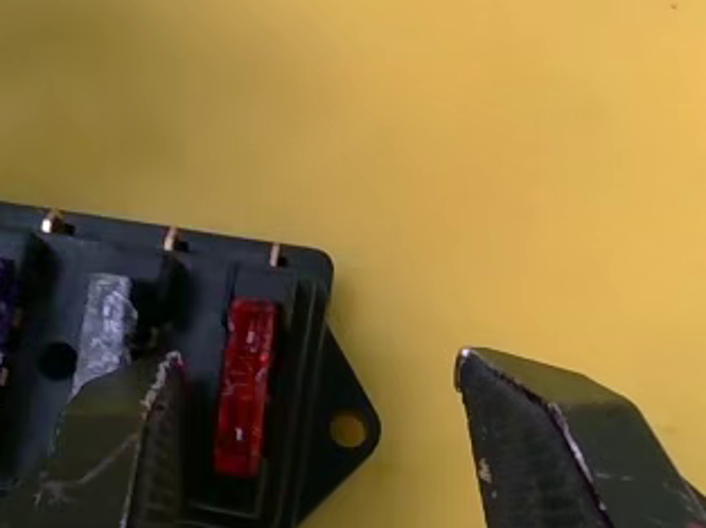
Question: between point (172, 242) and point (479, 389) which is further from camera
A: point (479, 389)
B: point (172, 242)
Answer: B: point (172, 242)

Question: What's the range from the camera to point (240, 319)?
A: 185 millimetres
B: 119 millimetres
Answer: B: 119 millimetres

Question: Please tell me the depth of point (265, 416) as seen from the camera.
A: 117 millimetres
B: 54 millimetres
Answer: A: 117 millimetres

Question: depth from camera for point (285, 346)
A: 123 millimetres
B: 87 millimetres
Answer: A: 123 millimetres

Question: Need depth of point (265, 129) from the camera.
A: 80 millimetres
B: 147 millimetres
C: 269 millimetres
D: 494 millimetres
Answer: B: 147 millimetres

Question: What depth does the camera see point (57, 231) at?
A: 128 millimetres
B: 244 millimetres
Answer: A: 128 millimetres

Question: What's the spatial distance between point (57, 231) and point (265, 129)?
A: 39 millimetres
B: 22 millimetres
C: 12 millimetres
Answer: A: 39 millimetres

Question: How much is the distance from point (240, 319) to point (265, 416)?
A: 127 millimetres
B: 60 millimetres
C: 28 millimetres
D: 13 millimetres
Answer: D: 13 millimetres

